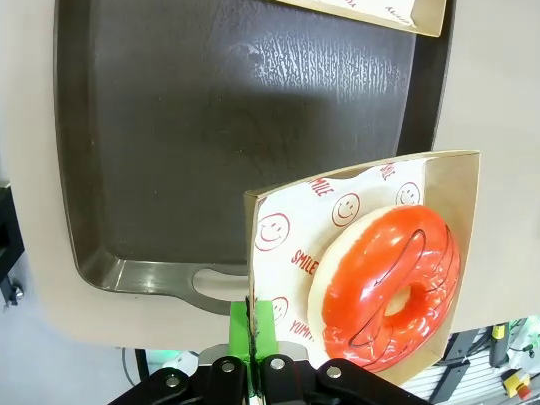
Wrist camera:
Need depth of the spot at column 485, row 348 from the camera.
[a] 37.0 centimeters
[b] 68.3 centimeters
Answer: b
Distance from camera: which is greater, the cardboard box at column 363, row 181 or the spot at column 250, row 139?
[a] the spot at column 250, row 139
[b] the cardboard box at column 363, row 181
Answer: a
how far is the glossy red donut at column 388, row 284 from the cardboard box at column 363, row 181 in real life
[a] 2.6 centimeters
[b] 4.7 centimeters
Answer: b
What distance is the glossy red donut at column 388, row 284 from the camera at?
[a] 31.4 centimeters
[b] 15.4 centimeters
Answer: b
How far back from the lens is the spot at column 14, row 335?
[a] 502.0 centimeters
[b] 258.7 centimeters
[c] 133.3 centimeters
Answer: c
